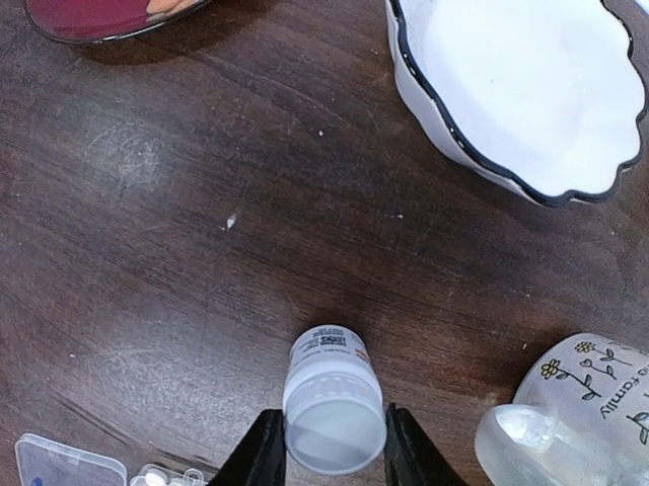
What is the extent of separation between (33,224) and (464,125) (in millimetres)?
217

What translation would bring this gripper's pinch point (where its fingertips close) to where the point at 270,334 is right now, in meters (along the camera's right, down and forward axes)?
(-0.028, -0.013, 0.053)

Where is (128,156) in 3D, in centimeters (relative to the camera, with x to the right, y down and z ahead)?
(-9.1, -3.8, 13.5)

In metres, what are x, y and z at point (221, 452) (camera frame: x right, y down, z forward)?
(-0.055, 0.108, 0.146)

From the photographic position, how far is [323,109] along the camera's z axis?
0.142m

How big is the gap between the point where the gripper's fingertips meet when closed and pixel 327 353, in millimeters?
30

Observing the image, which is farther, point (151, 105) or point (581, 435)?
point (151, 105)

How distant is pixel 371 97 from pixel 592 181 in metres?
0.104

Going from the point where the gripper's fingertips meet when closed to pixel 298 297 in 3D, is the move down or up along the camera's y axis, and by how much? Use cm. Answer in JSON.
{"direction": "up", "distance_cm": 3.0}

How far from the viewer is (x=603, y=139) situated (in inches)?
4.75

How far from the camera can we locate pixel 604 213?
16.0 cm

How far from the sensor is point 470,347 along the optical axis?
155 mm

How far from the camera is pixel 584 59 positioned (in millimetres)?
126

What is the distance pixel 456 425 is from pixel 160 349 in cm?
15.5

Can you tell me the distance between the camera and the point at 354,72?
143mm

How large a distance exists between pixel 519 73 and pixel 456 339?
136 mm

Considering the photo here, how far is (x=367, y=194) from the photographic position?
14.6 cm

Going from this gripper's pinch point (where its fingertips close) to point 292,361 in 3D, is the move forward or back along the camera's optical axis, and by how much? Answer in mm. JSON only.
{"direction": "forward", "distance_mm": 35}

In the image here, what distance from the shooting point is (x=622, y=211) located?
16.2 centimetres

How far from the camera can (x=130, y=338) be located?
13.9cm

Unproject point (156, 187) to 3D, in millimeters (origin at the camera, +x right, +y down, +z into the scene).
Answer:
(-76, -23, 137)

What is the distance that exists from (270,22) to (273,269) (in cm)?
11.5

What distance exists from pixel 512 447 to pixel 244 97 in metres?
0.175

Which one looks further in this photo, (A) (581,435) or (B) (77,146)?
(B) (77,146)

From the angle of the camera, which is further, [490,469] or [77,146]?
[77,146]
